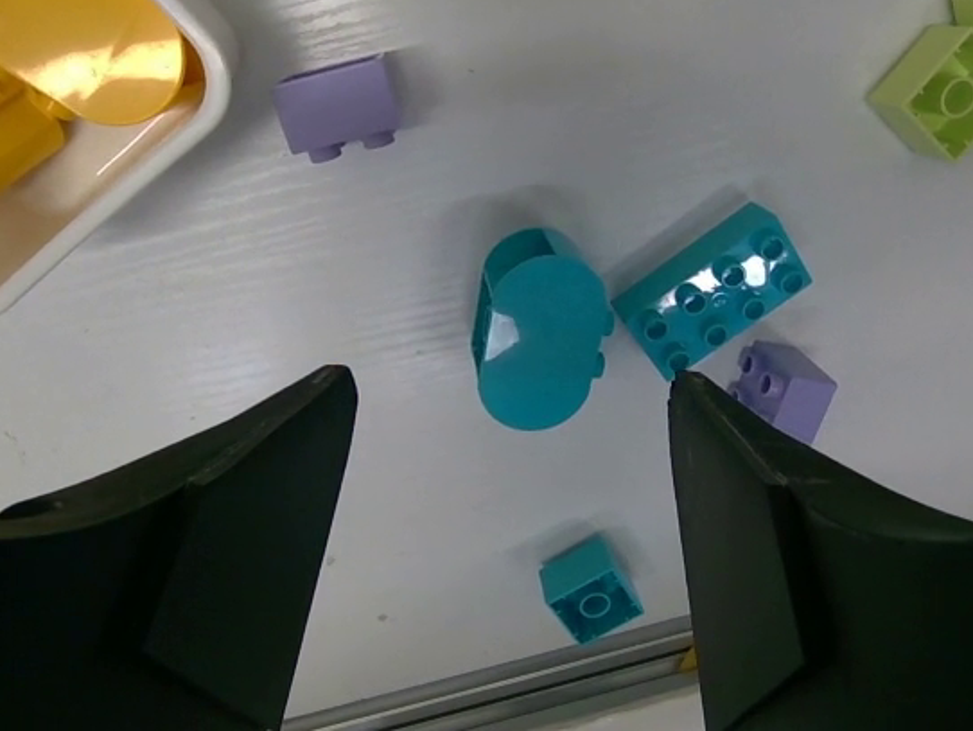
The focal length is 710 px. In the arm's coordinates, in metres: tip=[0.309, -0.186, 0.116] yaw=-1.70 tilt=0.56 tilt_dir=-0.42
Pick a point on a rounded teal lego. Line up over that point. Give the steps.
Rounded teal lego: pixel (546, 318)
Spot straight below the gripper: (460, 252)
Error right in the image ≈ 0.024 m
Error up in the image ≈ -0.014 m
Image right, in the arm's axes = (cos(yaw), sin(yaw)) = (cos(-1.70), sin(-1.70)) = (-0.129, -0.992)
Image up, in the arm's axes = (-sin(yaw), cos(yaw)) = (0.992, -0.129)
Move = error right × image right + error up × image up = 0.024 × (-0.129, -0.992) + (-0.014) × (0.992, -0.129) = (-0.017, -0.022) m
New position = tip + move = (0.309, -0.186) + (-0.017, -0.022) = (0.292, -0.208) m
Distance to move = √((-0.017)² + (-0.022)²) = 0.028 m
Already lined up (within 0.02 m)? 0.028 ≥ 0.02, so no
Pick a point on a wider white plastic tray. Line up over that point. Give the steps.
Wider white plastic tray: pixel (11, 241)
Spot straight below the gripper: (460, 252)
Error right in the image ≈ -0.128 m
Error up in the image ≈ 0.017 m
Image right, in the arm's axes = (cos(yaw), sin(yaw)) = (cos(-1.70), sin(-1.70)) = (-0.129, -0.992)
Image up, in the arm's axes = (-sin(yaw), cos(yaw)) = (0.992, -0.129)
Move = error right × image right + error up × image up = -0.128 × (-0.129, -0.992) + 0.017 × (0.992, -0.129) = (0.033, 0.125) m
New position = tip + move = (0.309, -0.186) + (0.033, 0.125) = (0.342, -0.061) m
Distance to move = √(0.033² + 0.125²) = 0.129 m
Already lined up (within 0.02 m)? 0.129 ≥ 0.02, so no
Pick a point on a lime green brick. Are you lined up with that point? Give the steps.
Lime green brick: pixel (948, 88)
Spot straight below the gripper: (460, 252)
Error right in the image ≈ 0.159 m
Error up in the image ≈ 0.057 m
Image right, in the arm's axes = (cos(yaw), sin(yaw)) = (cos(-1.70), sin(-1.70)) = (-0.129, -0.992)
Image up, in the arm's axes = (-sin(yaw), cos(yaw)) = (0.992, -0.129)
Move = error right × image right + error up × image up = 0.159 × (-0.129, -0.992) + 0.057 × (0.992, -0.129) = (0.036, -0.165) m
New position = tip + move = (0.309, -0.186) + (0.036, -0.165) = (0.345, -0.351) m
Distance to move = √(0.036² + (-0.165)²) = 0.169 m
Lined up (within 0.02 m)? 0.169 ≥ 0.02, so no
